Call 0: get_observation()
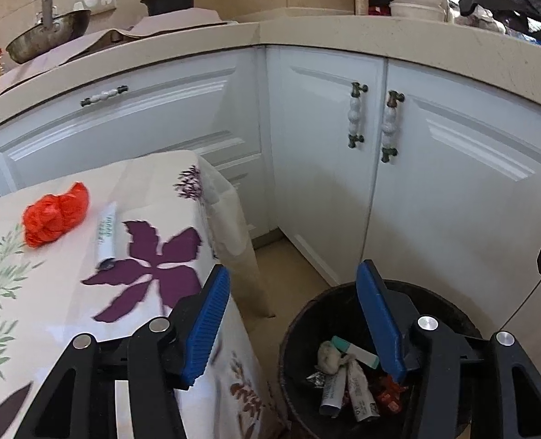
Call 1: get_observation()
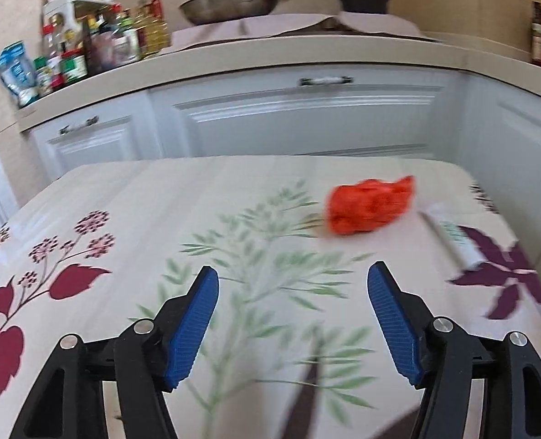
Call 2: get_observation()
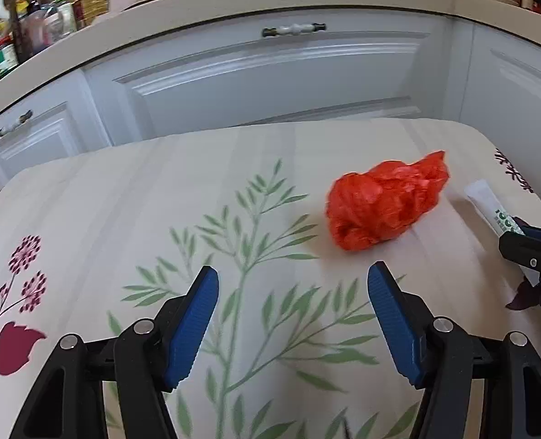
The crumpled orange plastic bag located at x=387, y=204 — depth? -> 14 cm
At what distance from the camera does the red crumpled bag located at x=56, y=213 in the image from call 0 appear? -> 23 cm
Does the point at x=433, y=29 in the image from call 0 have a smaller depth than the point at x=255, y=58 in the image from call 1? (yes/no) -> Yes
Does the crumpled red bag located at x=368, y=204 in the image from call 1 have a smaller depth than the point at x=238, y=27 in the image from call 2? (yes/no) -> Yes
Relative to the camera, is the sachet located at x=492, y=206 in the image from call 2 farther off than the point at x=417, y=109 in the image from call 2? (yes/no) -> No
